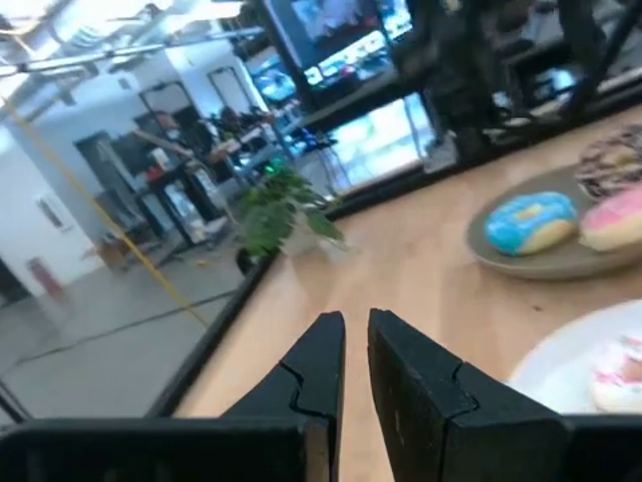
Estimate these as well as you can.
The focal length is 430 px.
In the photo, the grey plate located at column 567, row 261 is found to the right of the gripper.
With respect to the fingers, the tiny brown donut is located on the right.
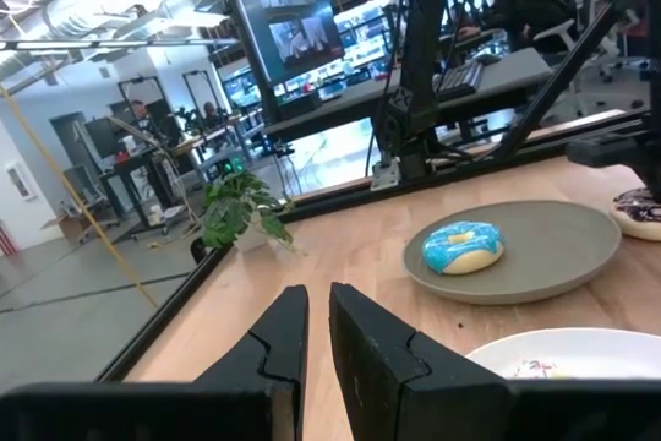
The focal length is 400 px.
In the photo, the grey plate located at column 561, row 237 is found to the right of the gripper.
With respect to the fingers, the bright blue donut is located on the right.
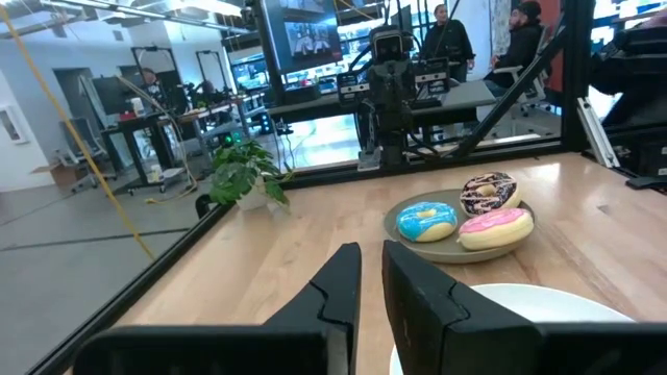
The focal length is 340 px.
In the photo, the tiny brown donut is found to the right of the gripper.
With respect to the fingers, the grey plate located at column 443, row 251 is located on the right.
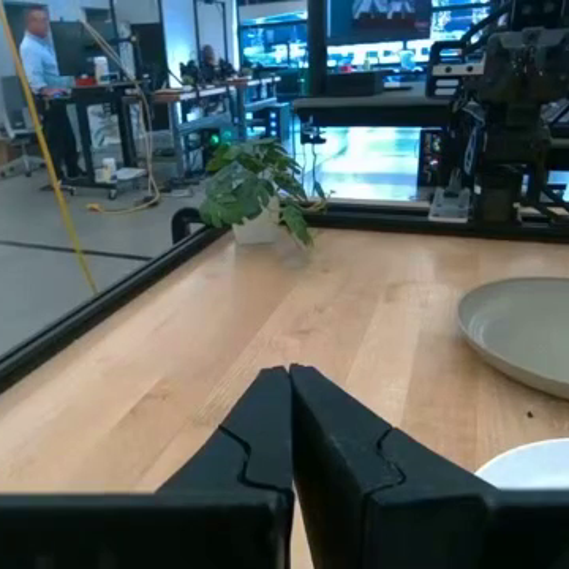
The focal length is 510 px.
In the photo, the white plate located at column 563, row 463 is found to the right of the gripper.
